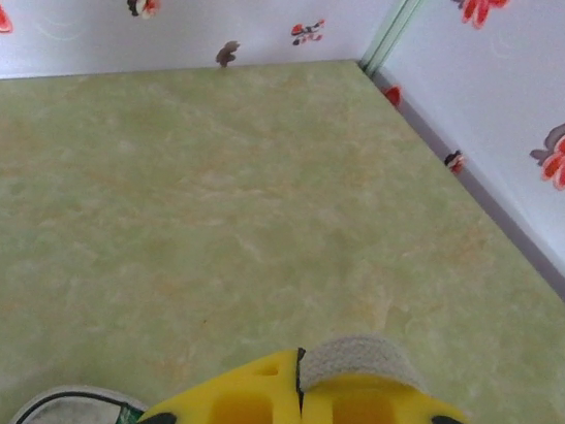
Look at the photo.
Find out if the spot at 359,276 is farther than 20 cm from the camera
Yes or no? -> yes
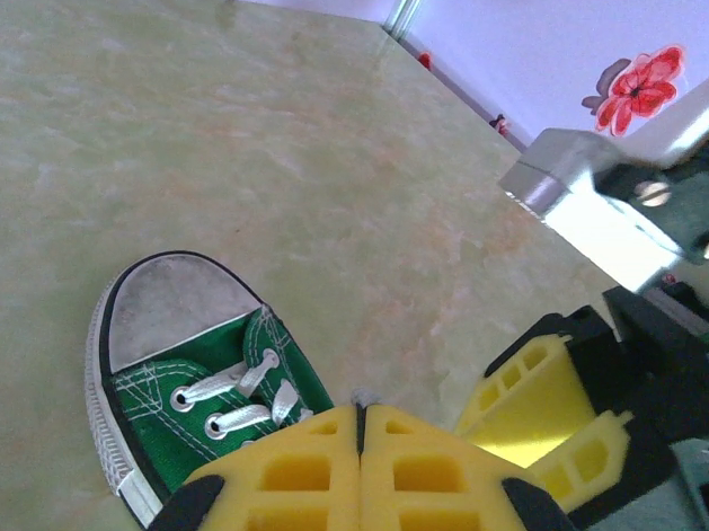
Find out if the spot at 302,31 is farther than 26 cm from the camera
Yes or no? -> yes
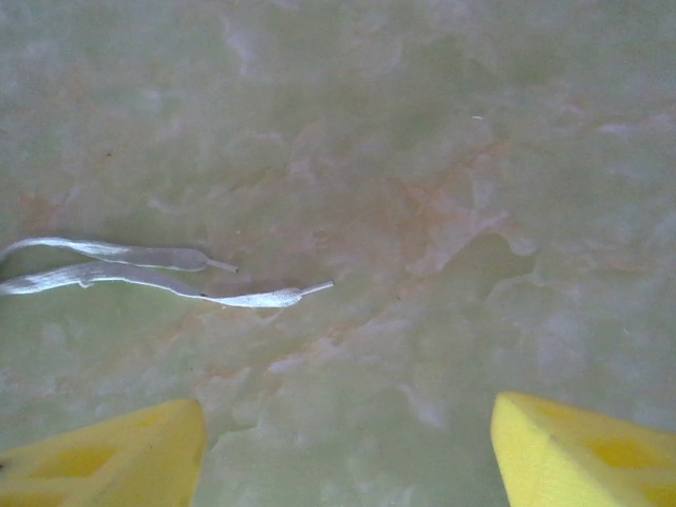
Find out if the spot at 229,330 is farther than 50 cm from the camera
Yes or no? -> no
